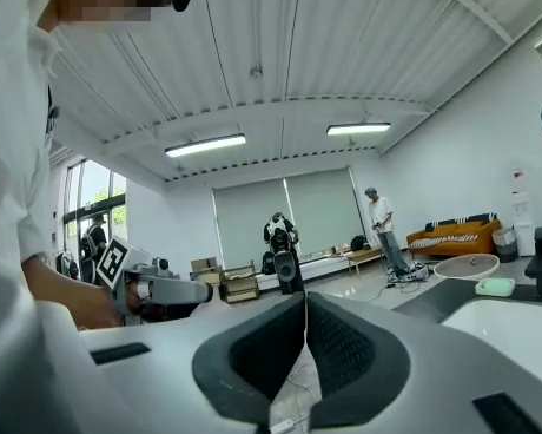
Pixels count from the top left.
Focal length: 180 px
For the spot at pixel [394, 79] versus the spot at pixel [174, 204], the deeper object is the spot at pixel [174, 204].
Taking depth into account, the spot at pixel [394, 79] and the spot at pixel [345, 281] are 3.61 meters apart.
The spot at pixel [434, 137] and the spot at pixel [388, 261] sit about 2.68 meters from each other.
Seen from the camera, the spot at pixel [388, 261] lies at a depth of 2.85 meters.
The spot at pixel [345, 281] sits 3.18 meters from the camera.
